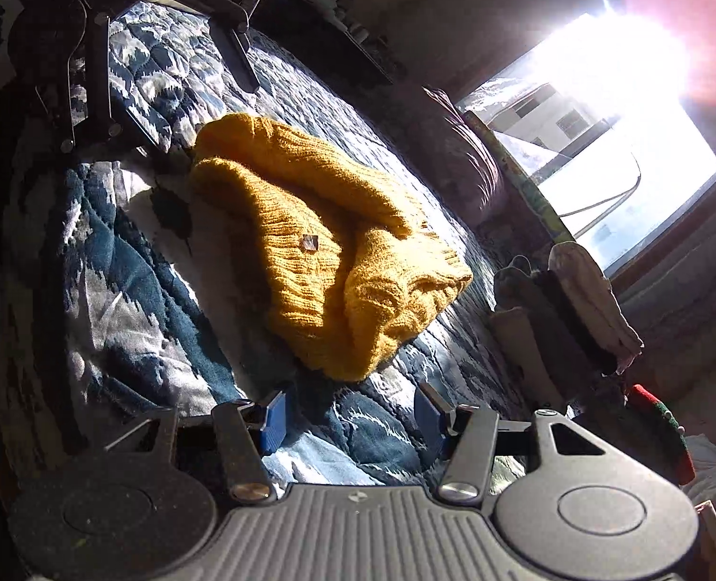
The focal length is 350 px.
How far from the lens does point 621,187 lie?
1.43 meters

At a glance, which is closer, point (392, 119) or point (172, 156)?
point (172, 156)

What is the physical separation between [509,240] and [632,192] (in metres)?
0.78

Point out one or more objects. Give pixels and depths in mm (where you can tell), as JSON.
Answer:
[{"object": "bright window", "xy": [620, 142]}, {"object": "mustard-yellow knitted sweater", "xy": [340, 251]}, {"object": "striped pillow", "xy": [473, 147], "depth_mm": 1328}]

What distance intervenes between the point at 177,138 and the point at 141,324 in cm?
13.4

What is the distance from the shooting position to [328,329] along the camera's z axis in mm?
162

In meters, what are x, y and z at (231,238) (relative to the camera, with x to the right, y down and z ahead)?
(-0.067, -0.028, 0.178)

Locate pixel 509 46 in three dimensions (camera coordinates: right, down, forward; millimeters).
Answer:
(910, -1486, 1613)

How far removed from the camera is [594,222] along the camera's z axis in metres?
1.53

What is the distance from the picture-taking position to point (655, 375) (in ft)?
4.48

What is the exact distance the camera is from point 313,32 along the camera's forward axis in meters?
1.23

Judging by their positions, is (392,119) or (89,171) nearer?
(89,171)

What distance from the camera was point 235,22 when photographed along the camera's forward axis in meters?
0.15

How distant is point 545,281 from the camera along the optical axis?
527 millimetres

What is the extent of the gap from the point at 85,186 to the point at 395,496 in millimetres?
174

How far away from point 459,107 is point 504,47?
1.762 feet

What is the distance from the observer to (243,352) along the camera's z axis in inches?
5.62

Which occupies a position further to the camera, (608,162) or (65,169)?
(608,162)
